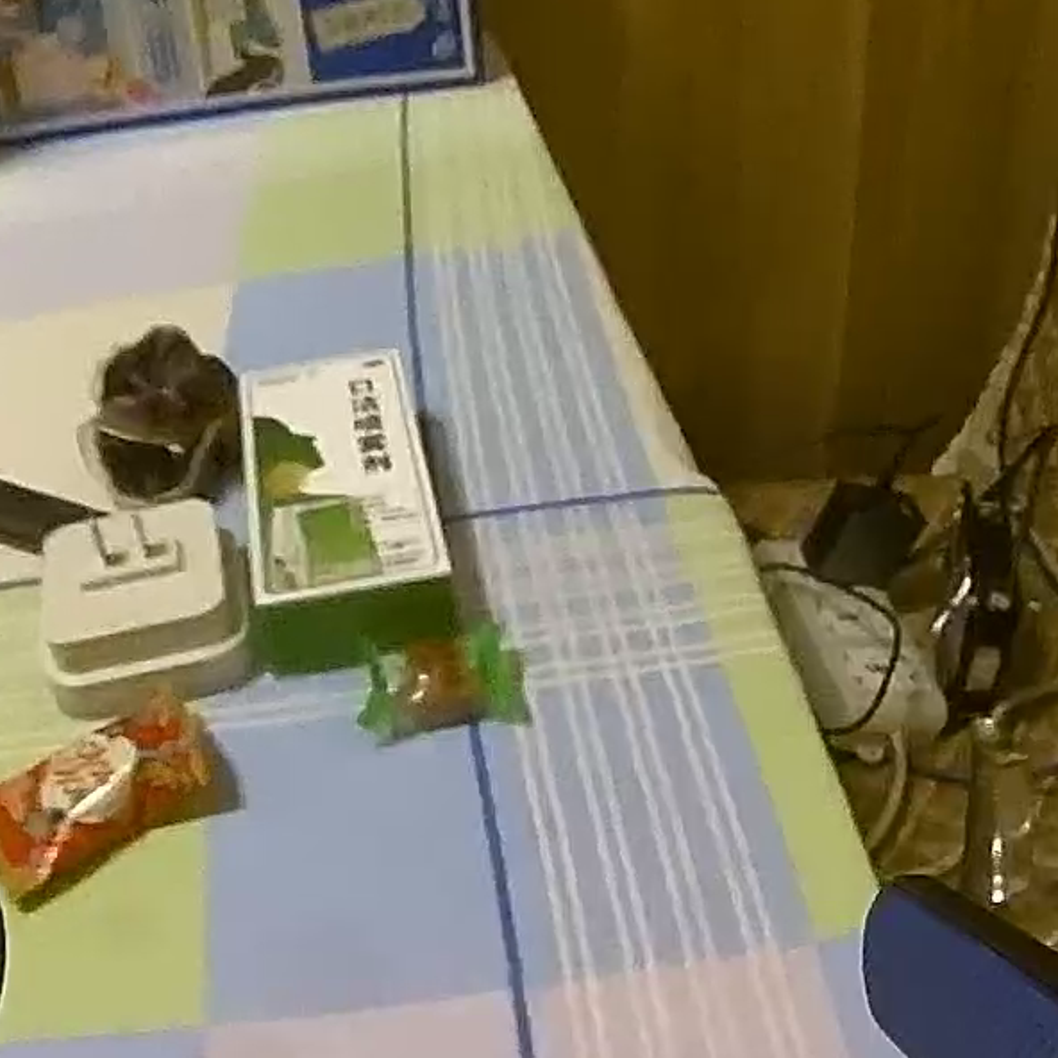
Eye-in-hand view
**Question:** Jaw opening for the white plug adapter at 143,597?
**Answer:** About 2.4 in.

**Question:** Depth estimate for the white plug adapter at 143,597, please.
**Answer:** About 15.1 in.

